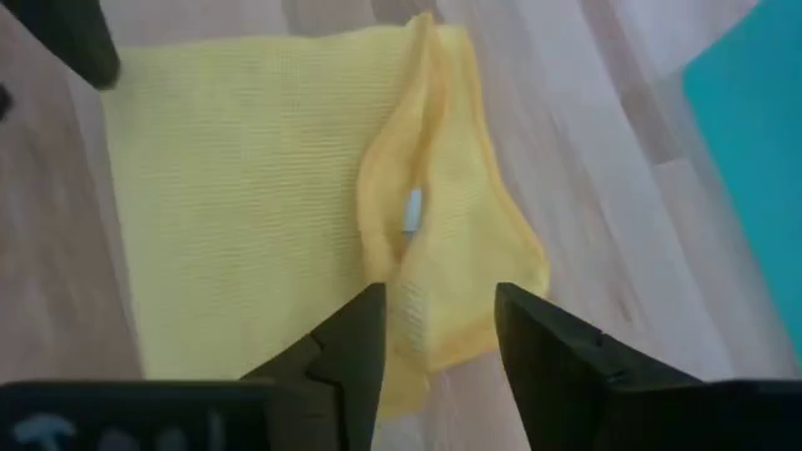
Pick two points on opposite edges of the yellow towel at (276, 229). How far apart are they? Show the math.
Physical size ≈ 15.3 cm
Edges: (126, 247), (512, 203)
Size in the image = √((512 - 126)² + (247 - 203)²) = 388 px
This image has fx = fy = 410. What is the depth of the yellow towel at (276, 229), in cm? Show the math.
Distance = focal length · physical size / size in the image = 410 · 15.3 / 388 = 16.2 cm
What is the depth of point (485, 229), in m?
0.17
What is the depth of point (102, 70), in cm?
10.0
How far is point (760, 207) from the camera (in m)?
0.23
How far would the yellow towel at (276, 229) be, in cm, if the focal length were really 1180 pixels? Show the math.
Distance = focal length · physical size / size in the image = 1180 · 15.3 / 388 = 46.5 cm
